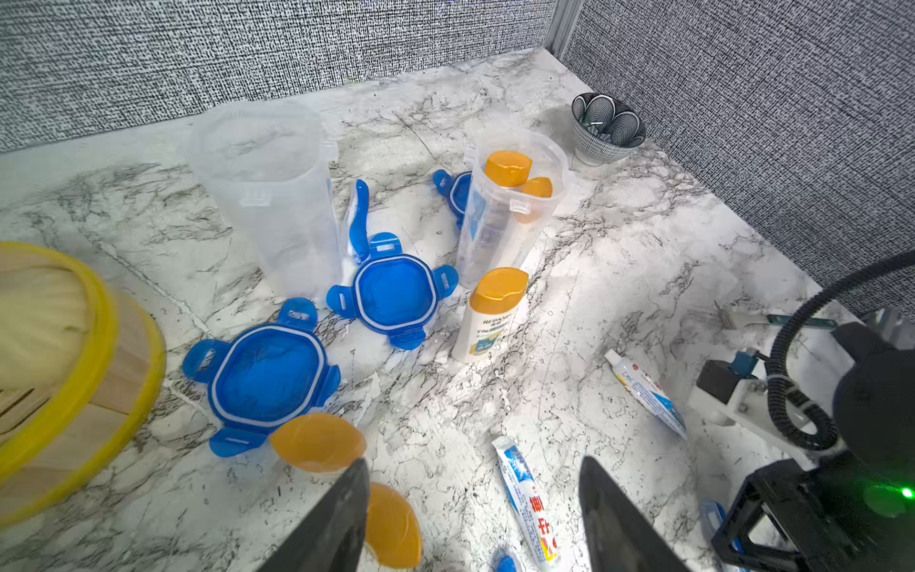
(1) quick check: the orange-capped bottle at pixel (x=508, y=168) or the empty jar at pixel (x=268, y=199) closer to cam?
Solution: The empty jar, by the look of it.
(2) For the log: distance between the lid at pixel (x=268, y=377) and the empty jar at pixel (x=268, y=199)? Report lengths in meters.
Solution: That's roughly 0.144 metres.
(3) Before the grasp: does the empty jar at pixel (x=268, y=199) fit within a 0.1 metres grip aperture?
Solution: Yes.
